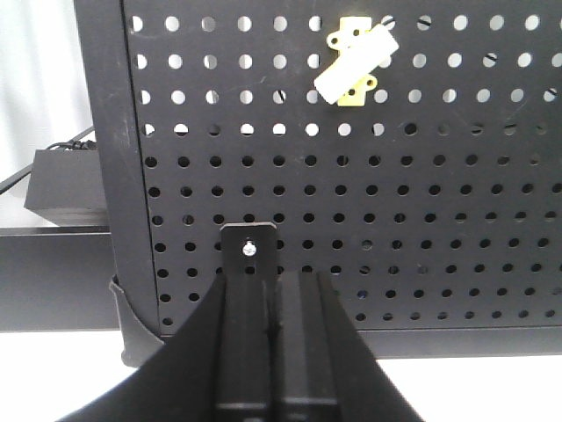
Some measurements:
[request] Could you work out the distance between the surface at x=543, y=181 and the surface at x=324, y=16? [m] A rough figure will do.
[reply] About 0.14 metres.
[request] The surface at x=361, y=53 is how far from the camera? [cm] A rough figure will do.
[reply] About 18 centimetres.
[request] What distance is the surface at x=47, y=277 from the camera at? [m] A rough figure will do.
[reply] About 0.27 metres.
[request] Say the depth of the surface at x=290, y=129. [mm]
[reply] About 209 millimetres.
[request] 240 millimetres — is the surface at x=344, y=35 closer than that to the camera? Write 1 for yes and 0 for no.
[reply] 1
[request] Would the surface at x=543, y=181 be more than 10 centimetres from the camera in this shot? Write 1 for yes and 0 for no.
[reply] 1
